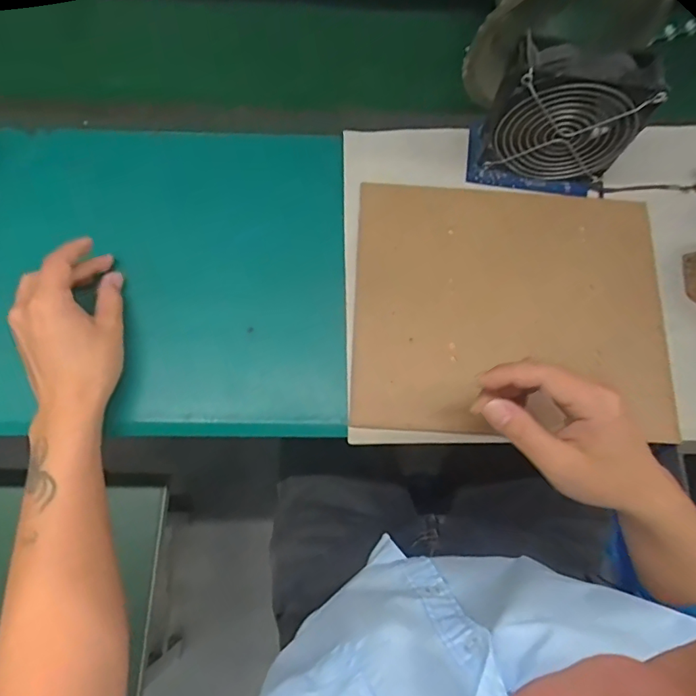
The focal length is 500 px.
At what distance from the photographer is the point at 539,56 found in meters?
0.395

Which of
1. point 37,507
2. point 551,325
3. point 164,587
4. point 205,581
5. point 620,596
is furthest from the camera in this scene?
point 205,581

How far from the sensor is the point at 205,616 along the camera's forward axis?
1.060 metres

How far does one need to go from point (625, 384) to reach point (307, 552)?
14.33 inches

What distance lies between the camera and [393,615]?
378 millimetres

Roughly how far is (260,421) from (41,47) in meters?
0.510

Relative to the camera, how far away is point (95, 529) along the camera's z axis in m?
0.366

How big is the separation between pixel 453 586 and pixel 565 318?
25.7cm

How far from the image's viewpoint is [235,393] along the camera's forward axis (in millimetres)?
439

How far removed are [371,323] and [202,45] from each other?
16.14 inches

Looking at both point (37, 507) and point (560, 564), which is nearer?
point (37, 507)

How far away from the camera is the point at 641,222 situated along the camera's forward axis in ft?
1.562

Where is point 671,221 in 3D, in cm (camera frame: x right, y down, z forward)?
(34.3, -13.4, 53.1)

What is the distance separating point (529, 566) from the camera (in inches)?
18.52

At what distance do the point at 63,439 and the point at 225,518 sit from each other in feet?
2.674

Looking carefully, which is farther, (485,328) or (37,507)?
(485,328)

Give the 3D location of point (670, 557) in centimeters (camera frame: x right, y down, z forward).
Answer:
(23.0, 14.9, 35.6)

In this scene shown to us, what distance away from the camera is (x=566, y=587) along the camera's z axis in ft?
1.351

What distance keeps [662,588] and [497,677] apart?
0.209 metres

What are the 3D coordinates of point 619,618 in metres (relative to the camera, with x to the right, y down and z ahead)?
(0.191, 0.190, 0.352)

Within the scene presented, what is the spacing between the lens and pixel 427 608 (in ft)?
1.306

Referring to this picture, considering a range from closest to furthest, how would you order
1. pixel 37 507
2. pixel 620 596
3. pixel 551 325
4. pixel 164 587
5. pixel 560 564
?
pixel 37 507, pixel 620 596, pixel 551 325, pixel 560 564, pixel 164 587

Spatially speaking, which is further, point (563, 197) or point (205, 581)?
point (205, 581)
